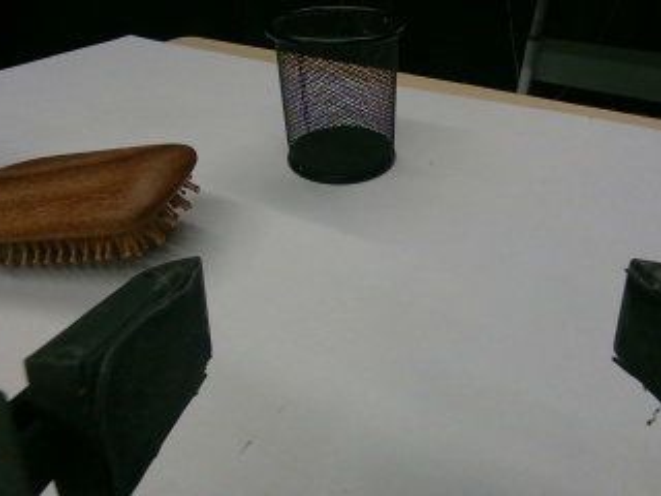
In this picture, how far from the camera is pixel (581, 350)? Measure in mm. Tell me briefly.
Pixel (581, 350) is at a depth of 199mm.
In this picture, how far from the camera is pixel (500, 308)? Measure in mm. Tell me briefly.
Pixel (500, 308) appears at a camera distance of 221mm.
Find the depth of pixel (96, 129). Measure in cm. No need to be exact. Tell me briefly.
In this image, the depth of pixel (96, 129) is roughly 41cm.
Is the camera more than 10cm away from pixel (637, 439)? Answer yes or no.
yes
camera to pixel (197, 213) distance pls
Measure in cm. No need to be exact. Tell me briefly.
The estimated depth of pixel (197, 213) from the camera is 30cm.
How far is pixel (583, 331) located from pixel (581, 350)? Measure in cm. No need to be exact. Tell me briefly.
Pixel (583, 331) and pixel (581, 350) are 1cm apart.
